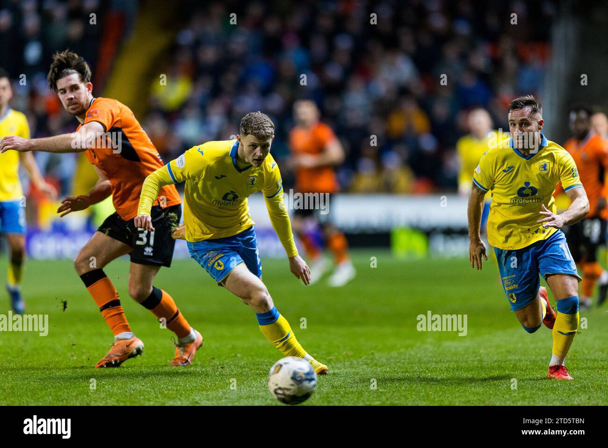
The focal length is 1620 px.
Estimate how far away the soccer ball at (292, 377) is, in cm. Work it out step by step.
Edge pixels: (268, 380), (317, 380)
True size ≈ 29.0 cm
Size in pixels = 317 − 268 = 49 px
Distance from the camera = focal length × true size / size in pixels = 1620 × 29.0 / 49 = 958.8 cm
